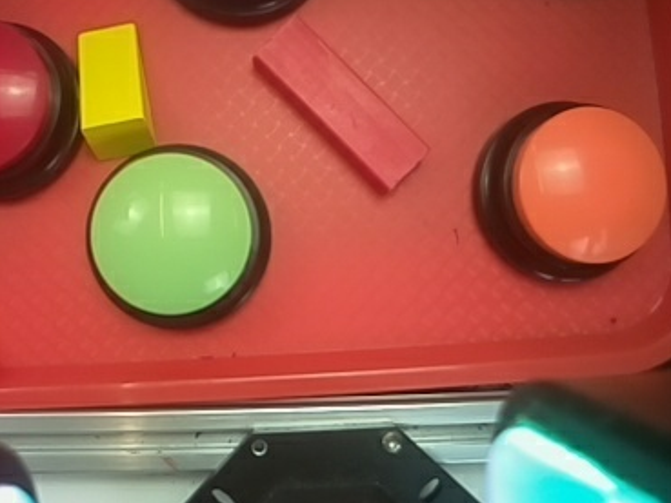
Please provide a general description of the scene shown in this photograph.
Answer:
A red tray holds several round, domed buttons with black bases, including a green one, an orange one and a partly visible red one. A yellow block and a long red block also lie on the tray. Below the tray are a metallic rail and dark equipment, with a glowing teal area in the lower right corner.
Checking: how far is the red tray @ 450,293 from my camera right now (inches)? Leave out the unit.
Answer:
11.7
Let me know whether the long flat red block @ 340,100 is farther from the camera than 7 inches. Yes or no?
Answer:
yes
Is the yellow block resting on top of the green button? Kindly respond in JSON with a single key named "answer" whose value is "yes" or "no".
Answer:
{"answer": "no"}
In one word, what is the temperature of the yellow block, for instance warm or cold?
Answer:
Unknown
